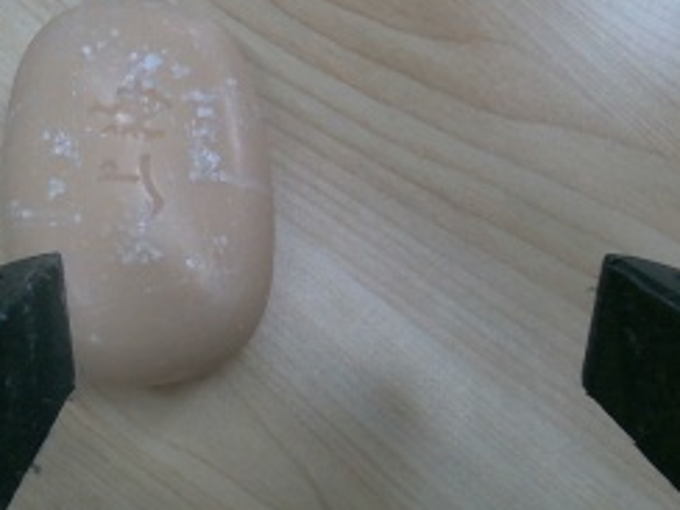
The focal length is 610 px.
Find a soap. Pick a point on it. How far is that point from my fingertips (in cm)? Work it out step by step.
Where the fingertips would meet: pixel (328, 285), depth ≈ 11.2 cm
Soap: pixel (135, 151), depth ≈ 12.4 cm
Ahead = object depth − fingertip depth = 12.4 − 11.2 = 1.2 cm
Right of the fingertips ≈ -3.9 cm
Down from the fingertips ≈ -2.7 cm
Total distance = √(ahead² + right² + down²) = √(1.2² + (-3.9)² + (-2.7)²) = 4.9 cm
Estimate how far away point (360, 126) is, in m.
0.161
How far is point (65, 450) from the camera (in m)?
0.131
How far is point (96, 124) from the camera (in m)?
0.125
